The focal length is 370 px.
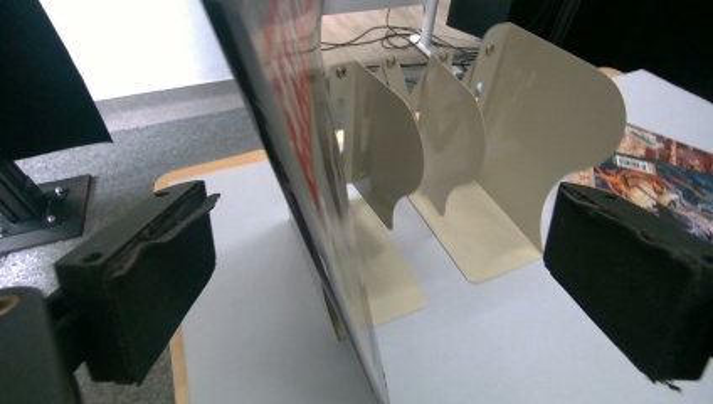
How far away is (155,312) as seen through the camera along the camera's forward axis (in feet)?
0.22

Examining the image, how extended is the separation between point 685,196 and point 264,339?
16.98 inches

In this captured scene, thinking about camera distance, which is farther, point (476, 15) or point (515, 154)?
point (476, 15)

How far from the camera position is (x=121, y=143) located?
1464mm

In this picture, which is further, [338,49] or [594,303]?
[338,49]

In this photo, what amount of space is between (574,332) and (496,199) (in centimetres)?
14.8

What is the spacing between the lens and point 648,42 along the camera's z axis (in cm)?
132.9

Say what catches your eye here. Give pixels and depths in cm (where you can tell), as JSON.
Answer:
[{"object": "magazine", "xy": [303, 152]}, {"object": "bookends", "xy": [538, 143], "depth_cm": 32.0}]

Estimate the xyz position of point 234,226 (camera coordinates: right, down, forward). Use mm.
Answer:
(-121, 26, 369)

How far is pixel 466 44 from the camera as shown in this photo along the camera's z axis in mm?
2194

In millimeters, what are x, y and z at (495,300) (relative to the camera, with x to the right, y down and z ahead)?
(123, 87, 317)

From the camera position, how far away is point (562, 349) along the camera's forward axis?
0.29m

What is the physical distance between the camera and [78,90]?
3.431ft

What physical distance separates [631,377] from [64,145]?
1.44 metres

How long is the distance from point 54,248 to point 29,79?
49.1 cm

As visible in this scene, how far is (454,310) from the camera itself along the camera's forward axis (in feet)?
1.01

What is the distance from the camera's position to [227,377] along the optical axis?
0.880 feet

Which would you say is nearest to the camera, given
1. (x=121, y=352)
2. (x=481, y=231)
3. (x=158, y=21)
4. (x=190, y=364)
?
(x=121, y=352)
